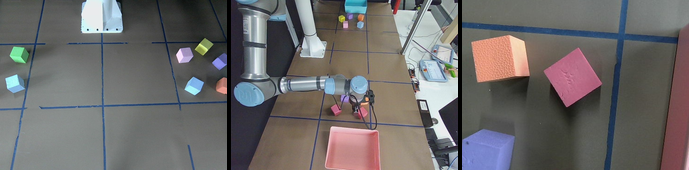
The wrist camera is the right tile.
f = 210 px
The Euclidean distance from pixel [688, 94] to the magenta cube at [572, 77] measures 5.8 inches.
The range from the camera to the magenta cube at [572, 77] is 11.7 inches.
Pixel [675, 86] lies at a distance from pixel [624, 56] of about 3.5 inches.
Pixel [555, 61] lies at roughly 14.0 inches from the camera.
